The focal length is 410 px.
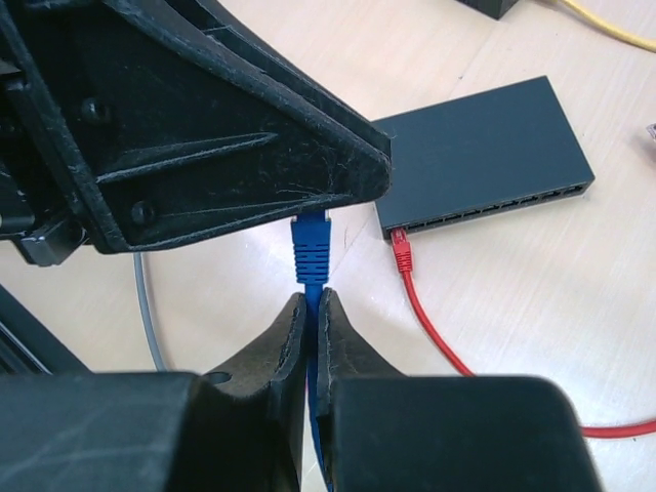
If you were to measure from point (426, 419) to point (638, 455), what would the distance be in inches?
12.06

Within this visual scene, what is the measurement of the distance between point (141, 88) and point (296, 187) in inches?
1.89

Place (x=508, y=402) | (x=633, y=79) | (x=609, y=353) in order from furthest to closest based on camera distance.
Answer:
(x=633, y=79) > (x=609, y=353) > (x=508, y=402)

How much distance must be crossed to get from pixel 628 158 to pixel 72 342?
487mm

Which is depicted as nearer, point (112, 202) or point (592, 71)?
point (112, 202)

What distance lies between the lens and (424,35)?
1.293 ft

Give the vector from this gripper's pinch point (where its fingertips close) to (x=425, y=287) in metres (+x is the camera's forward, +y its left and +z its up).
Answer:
(0.161, -0.079, -0.010)

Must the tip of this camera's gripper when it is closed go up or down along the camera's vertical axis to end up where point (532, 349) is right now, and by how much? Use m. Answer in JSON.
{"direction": "down", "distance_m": 0.051}

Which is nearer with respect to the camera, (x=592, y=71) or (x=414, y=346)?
(x=414, y=346)

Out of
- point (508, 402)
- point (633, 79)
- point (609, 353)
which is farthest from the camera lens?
point (633, 79)

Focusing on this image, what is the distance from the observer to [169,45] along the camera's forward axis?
9.3cm

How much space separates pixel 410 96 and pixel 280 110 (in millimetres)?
299

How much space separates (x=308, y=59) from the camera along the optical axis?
16.26 inches

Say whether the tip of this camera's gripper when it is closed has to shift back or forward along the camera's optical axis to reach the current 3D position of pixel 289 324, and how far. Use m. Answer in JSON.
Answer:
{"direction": "back", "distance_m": 0.040}

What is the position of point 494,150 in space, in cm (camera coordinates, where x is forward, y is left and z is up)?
(31.2, -12.7, 7.6)

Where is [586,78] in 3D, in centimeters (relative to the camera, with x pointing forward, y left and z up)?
(34.4, -22.0, 14.6)

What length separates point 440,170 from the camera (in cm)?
31.5

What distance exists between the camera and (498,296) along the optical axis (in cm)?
29.8

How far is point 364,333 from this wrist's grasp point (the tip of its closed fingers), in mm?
168

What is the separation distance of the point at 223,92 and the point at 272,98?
13 mm

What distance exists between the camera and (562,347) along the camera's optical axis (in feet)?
0.91

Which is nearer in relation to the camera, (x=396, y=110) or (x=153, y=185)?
(x=153, y=185)

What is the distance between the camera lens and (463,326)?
295mm

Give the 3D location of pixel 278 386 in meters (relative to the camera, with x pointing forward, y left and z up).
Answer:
(0.067, 0.009, -0.023)

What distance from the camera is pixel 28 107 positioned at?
0.09 m

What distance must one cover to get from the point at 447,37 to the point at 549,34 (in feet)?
0.30

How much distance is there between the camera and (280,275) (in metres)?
0.34
